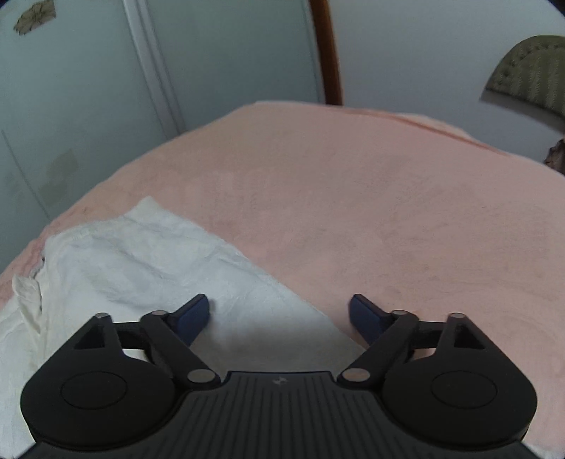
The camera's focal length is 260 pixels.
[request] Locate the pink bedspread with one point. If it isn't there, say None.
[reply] x=388, y=212
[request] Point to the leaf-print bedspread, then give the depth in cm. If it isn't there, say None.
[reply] None
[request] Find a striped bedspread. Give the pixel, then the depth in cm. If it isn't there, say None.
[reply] None
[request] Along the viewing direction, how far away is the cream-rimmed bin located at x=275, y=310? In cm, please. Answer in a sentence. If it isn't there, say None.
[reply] None
